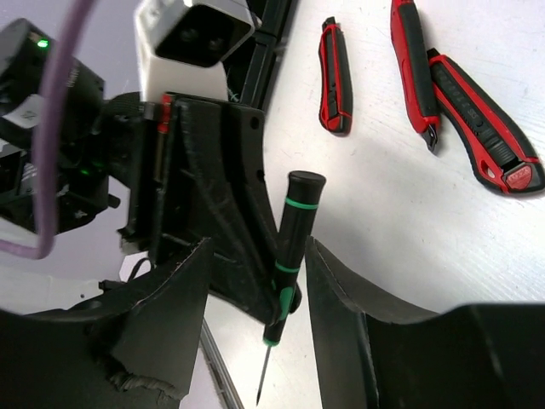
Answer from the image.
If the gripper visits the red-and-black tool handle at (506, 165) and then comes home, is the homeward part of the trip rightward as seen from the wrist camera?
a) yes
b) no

b)

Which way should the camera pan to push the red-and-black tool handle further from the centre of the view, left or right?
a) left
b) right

a)

